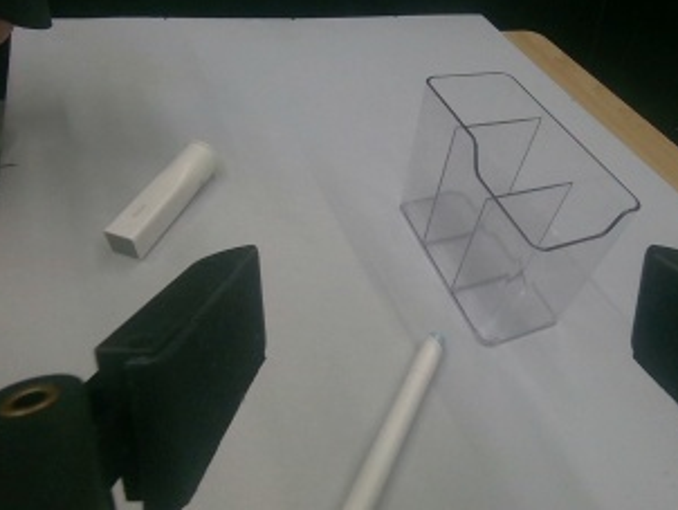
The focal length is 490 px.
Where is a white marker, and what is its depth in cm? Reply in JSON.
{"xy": [140, 223], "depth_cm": 27.8}
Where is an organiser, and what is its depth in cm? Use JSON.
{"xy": [551, 196], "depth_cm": 26.3}
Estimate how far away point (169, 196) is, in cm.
29.7
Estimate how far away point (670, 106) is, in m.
1.51
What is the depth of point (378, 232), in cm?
33.5
